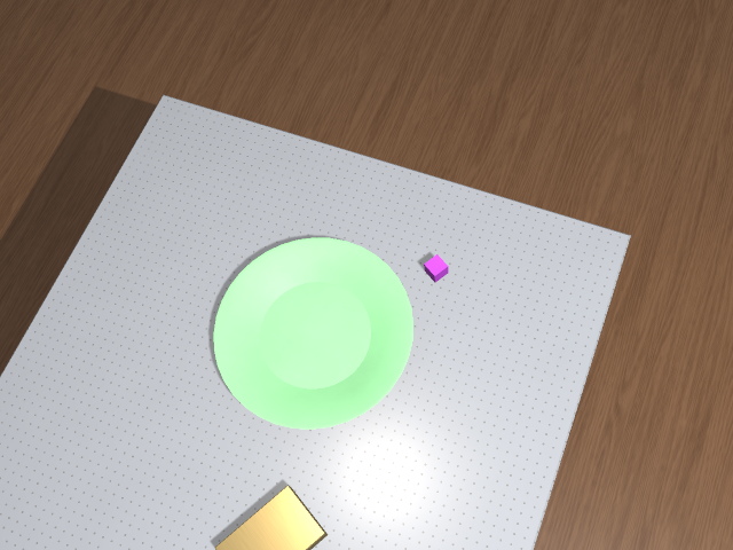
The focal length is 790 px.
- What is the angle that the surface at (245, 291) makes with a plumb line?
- 68 degrees
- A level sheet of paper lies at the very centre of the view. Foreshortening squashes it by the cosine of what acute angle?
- 24 degrees
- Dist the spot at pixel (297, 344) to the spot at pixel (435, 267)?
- 15.5cm
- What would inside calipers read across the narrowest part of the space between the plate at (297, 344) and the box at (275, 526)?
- 5.0cm
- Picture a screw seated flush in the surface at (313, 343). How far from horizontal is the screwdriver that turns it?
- 90 degrees
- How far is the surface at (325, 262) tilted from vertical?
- 68 degrees
